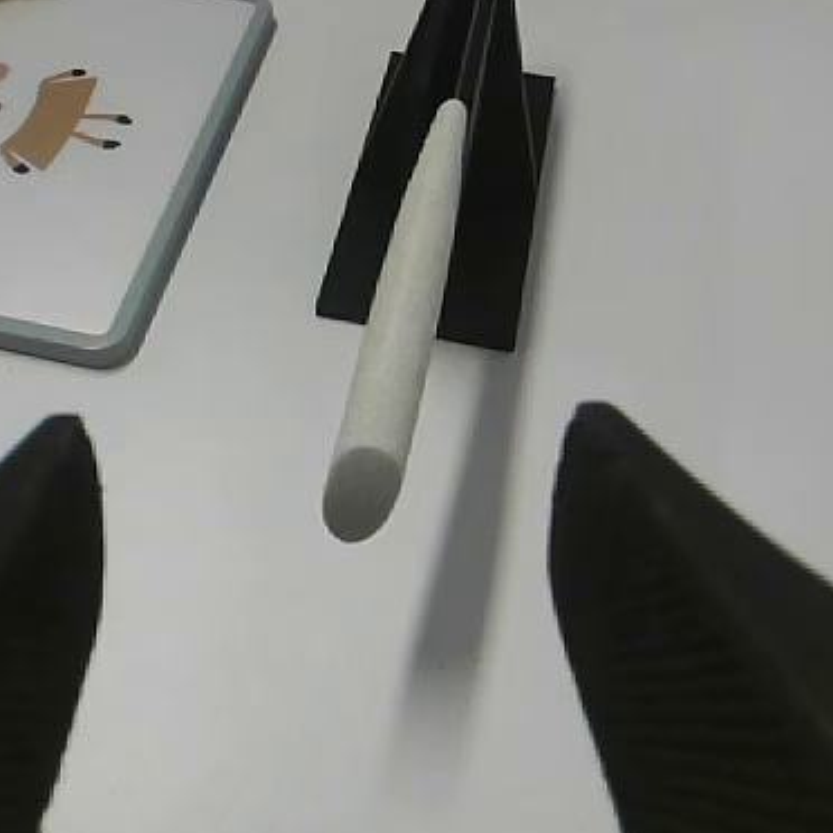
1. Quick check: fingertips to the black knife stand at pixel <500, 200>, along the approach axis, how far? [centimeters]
31.7 cm
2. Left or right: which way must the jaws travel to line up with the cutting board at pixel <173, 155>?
Left
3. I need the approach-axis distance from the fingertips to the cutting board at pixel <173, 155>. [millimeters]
340 mm
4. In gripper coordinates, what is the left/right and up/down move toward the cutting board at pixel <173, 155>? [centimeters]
6.1 cm left, 7.4 cm down
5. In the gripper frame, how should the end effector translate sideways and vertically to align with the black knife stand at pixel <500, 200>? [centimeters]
7.4 cm right, 8.6 cm down
